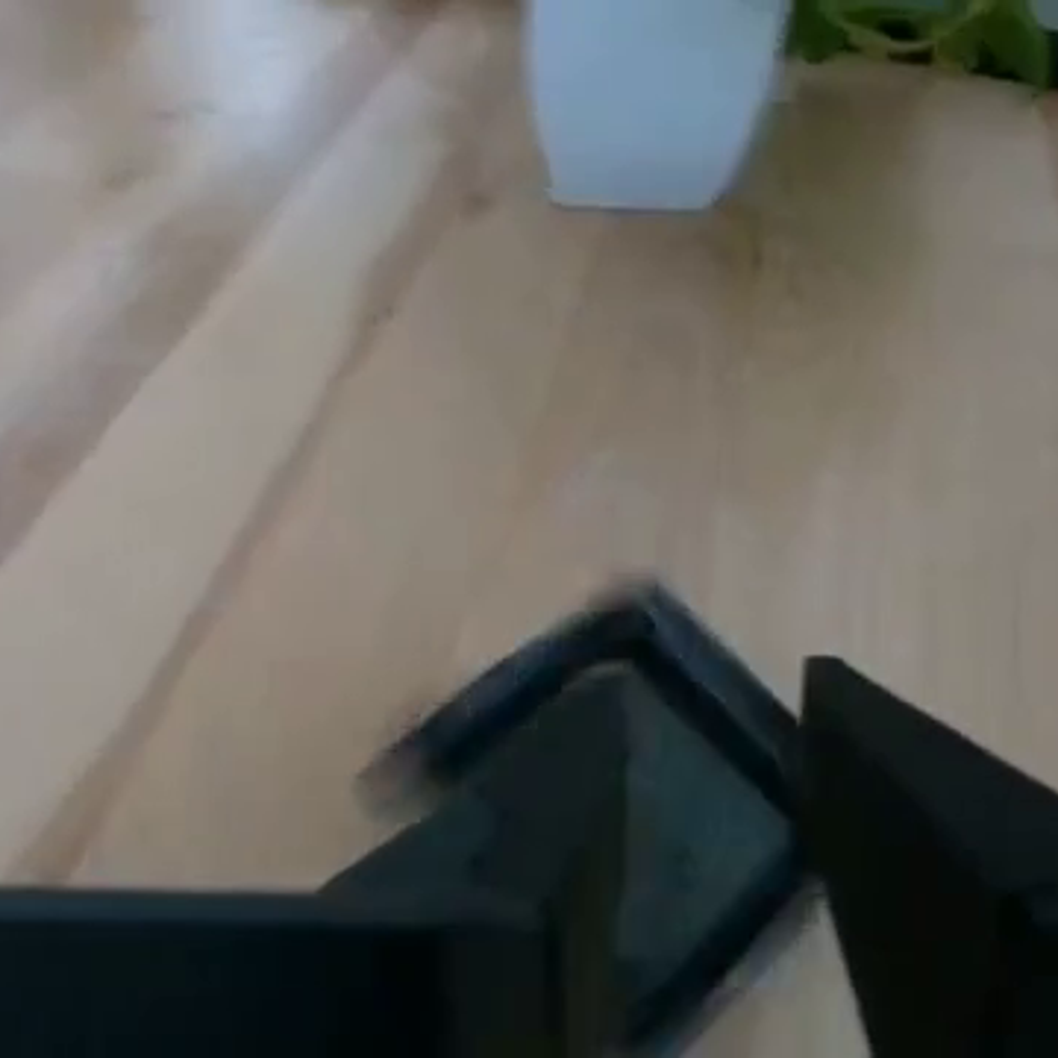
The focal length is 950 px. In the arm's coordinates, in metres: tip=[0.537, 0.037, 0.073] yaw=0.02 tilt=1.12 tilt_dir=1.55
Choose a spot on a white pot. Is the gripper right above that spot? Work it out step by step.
White pot: pixel (653, 107)
Where the gripper would land: (656, 889)
Error right in the picture ≈ 0.002 m
Error up in the picture ≈ 0.197 m
Picture right, in the arm's axes = (cos(yaw), sin(yaw)) = (cos(0.02), sin(0.02)) = (1.000, 0.020)
Picture up, in the arm's axes = (-sin(yaw), cos(yaw)) = (-0.020, 1.000)
Move = error right × picture right + error up × picture up = 0.002 × (1.000, 0.020) + 0.197 × (-0.020, 1.000) = (-0.002, 0.197) m
Target = tip + move = (0.537, 0.037) + (-0.002, 0.197) = (0.535, 0.234) m
Distance to move = √((-0.002)² + 0.197²) = 0.197 m
Lined up (within 0.02 m)? 0.197 ≥ 0.02, so no
